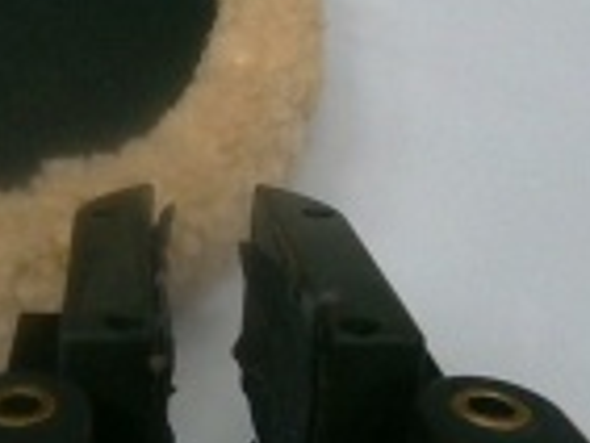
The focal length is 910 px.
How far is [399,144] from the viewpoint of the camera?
187 mm

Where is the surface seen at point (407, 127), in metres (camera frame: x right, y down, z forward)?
(0.021, -0.019, 0.190)

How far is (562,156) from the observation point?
0.193 metres

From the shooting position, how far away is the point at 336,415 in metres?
0.075

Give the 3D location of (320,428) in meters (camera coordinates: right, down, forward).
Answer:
(0.002, 0.017, 0.076)

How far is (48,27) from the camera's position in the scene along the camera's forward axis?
150mm

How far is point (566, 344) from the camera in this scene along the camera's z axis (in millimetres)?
169

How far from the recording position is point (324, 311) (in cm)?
7.8

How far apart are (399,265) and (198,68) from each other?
0.053m

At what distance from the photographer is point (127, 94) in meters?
0.138

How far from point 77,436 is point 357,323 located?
2.5 centimetres

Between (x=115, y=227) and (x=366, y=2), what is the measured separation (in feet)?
0.423

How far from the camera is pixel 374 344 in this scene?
0.245 feet

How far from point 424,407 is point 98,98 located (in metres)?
0.082

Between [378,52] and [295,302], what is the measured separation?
0.414 ft

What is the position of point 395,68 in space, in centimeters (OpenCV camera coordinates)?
(2.0, -3.2, 19.8)

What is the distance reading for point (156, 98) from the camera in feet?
0.456
